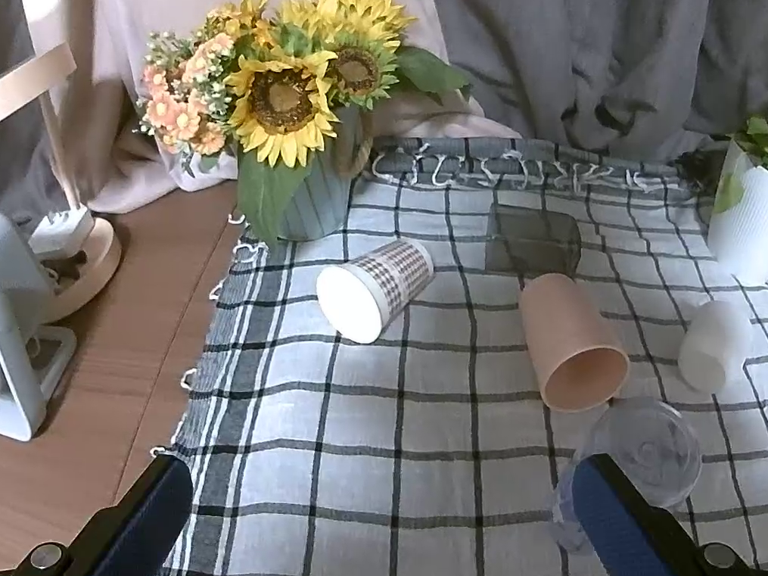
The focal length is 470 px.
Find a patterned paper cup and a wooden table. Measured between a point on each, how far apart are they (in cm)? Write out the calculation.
Patterned paper cup: pixel (377, 290), depth ≈ 38.2 cm
Wooden table: pixel (108, 388), depth ≈ 40.1 cm
Difference in the image plane ≈ 28.1 cm
Depth difference = 40.1 - 38.2 = 1.9 cm
Total distance = √(difference in the image plane² + depth difference²) = √(28.1² + 1.9²) = 28.2 cm
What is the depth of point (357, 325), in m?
0.407
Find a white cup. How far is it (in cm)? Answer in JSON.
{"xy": [713, 343], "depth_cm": 33.0}
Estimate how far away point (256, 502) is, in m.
0.323
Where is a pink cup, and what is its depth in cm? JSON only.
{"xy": [573, 343], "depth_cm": 31.7}
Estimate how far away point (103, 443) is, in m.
0.361
